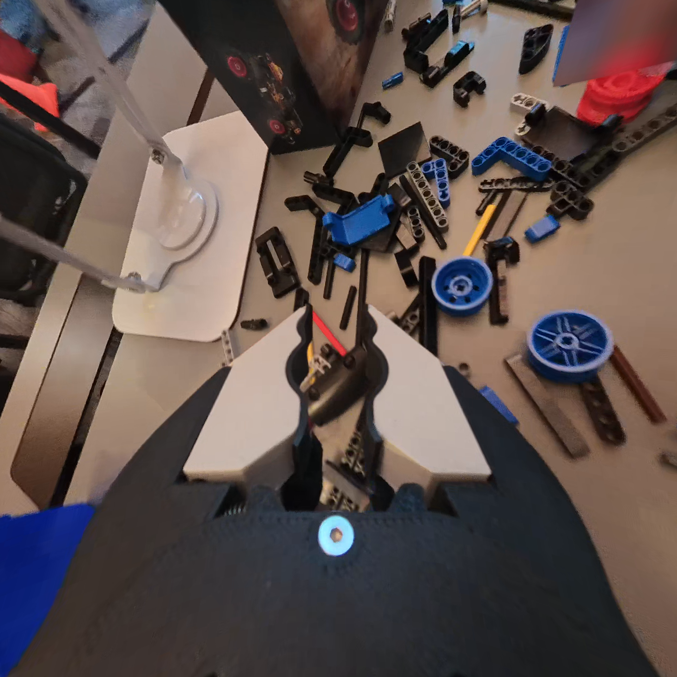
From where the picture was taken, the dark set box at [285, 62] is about 17 cm away.
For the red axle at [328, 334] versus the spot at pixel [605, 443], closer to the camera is the spot at pixel [605, 443].
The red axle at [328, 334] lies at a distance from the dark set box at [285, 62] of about 17 cm.
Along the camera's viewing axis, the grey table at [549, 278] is 16 cm out.
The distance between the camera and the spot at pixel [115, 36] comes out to 206 cm.
